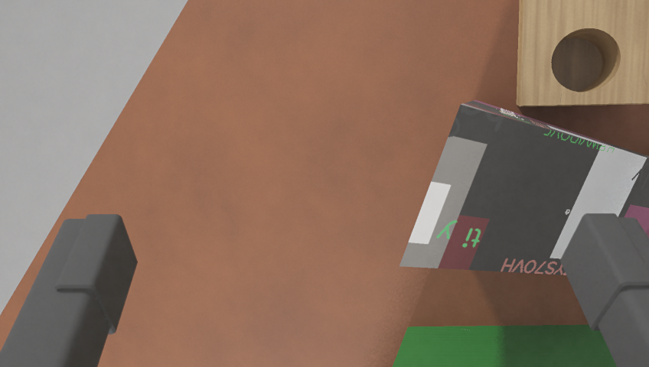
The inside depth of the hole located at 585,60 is 0.043 m.
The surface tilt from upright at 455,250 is 43 deg.
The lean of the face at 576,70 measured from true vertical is 90 deg.
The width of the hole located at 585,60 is 0.027 m.
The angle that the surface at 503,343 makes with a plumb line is 0 deg.
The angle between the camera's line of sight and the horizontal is 69 deg.
